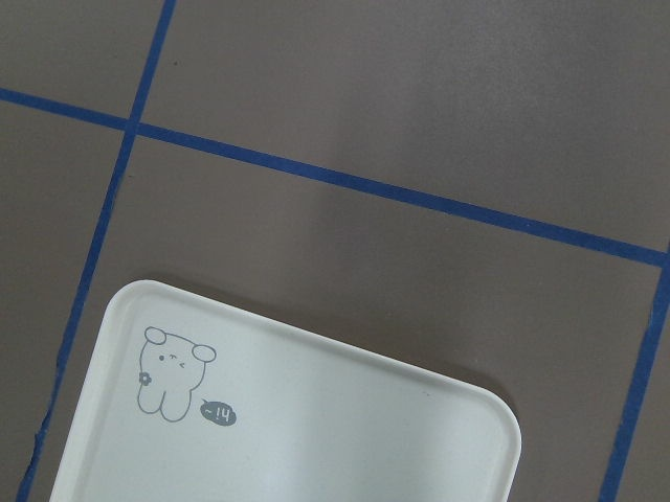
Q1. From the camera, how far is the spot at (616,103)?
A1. 12.9 in from the camera.

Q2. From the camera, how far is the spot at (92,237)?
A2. 15.3 in from the camera.

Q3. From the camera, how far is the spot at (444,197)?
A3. 13.5 in from the camera.

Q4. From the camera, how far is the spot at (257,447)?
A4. 13.8 in from the camera.

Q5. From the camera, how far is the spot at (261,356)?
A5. 14.0 in from the camera.

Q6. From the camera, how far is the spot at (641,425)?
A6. 12.3 in from the camera.

